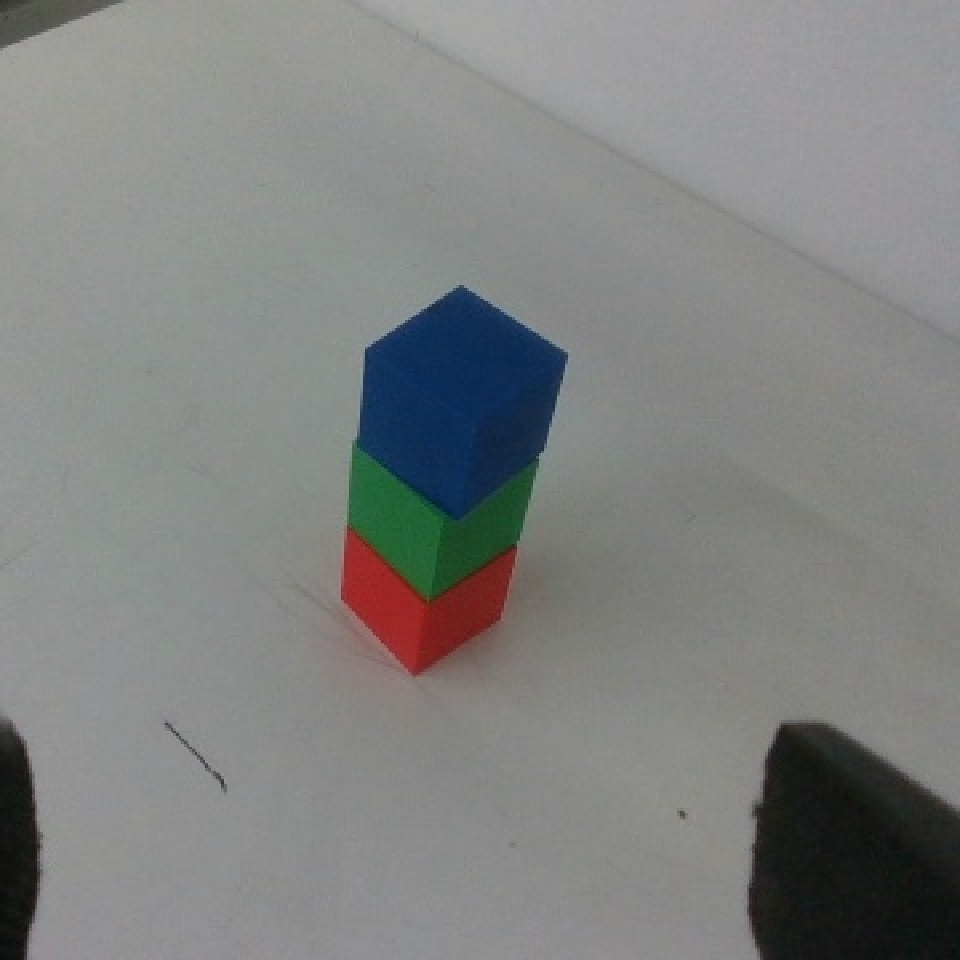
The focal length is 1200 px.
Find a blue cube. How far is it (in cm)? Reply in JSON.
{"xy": [462, 372], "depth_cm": 41.0}
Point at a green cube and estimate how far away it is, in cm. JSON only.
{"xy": [433, 545], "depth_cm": 44.4}
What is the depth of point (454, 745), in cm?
47.5
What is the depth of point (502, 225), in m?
0.708
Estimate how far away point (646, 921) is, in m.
0.433
